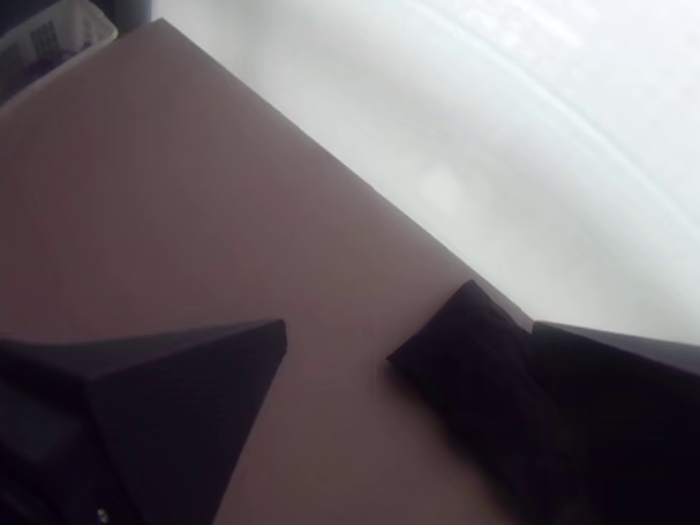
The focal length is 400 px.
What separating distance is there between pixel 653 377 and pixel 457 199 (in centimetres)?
65.5

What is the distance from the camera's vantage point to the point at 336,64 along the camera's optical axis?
66.3 centimetres

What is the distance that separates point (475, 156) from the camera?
595 millimetres

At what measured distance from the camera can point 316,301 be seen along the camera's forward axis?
522mm

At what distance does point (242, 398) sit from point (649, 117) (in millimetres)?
521

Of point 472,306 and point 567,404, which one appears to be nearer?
point 567,404

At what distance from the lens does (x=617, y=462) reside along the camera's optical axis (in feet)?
0.191

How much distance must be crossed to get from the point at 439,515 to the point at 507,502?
0.099 meters

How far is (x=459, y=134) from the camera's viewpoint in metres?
0.586

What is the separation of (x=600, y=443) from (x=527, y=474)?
0.461 m

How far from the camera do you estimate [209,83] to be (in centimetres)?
66.0

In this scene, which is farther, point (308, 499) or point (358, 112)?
point (358, 112)

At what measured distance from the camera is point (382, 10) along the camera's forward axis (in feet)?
1.728

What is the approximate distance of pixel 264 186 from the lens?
584 millimetres

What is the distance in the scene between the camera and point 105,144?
561 millimetres

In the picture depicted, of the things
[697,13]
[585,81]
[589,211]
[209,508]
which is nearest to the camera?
[209,508]

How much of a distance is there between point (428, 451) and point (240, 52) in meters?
0.899

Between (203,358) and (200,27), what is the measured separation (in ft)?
3.617

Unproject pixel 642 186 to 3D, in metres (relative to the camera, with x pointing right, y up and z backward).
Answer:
(0.395, 0.098, -0.424)

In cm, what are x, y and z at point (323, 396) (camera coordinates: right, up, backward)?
(-3.6, -16.4, -46.8)

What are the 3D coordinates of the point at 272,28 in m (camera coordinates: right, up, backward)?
(-0.178, 0.477, -0.710)

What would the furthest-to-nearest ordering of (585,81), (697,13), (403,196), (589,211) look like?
1. (403,196)
2. (589,211)
3. (585,81)
4. (697,13)

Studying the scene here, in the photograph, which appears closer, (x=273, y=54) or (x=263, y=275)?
(x=263, y=275)
